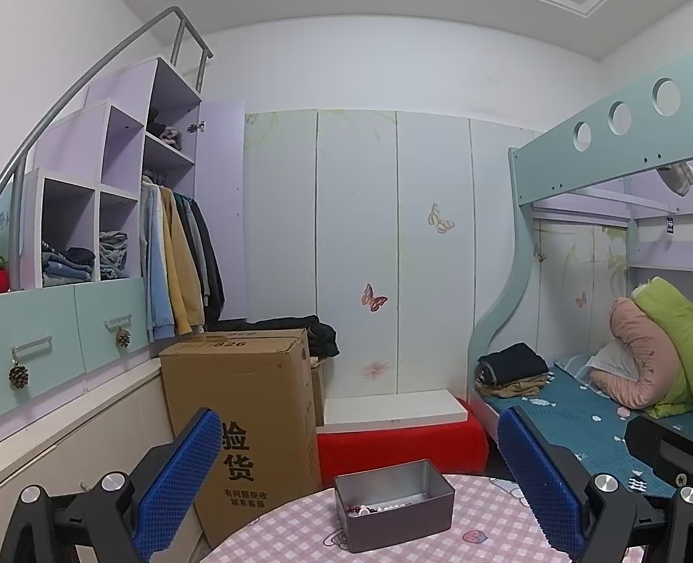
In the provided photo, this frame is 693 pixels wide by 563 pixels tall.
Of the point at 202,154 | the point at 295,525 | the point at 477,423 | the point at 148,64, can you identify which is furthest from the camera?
the point at 202,154

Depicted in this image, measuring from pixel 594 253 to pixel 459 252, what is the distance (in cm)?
90.4

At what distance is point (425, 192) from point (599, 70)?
1846 mm

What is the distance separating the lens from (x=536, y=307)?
66.59 inches

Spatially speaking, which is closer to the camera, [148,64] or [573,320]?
[148,64]

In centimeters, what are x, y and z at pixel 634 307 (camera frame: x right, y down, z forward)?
(136.0, 8.5, 121.4)

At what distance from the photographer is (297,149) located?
5.434ft

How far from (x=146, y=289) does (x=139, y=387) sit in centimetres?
37.5

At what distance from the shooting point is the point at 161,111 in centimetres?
149.1

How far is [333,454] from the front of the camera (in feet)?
4.380

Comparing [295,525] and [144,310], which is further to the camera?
[144,310]

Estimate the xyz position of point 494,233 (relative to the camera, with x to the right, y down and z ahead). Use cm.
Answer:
(76.8, -26.5, 168.3)

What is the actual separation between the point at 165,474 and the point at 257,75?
2.027 metres

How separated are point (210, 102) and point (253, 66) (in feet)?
1.140

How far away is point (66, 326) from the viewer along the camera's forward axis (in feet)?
2.170

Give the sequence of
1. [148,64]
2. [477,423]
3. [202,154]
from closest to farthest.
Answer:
[148,64], [477,423], [202,154]

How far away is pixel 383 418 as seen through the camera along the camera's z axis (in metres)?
1.428

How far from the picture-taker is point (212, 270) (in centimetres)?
147.9

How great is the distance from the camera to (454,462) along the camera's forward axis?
1.360m

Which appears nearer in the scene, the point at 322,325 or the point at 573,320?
the point at 322,325

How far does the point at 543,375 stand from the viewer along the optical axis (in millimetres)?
1445

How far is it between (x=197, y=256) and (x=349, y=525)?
1288mm

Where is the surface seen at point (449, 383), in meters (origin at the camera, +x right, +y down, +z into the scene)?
(0.547, 0.535, 1.718)
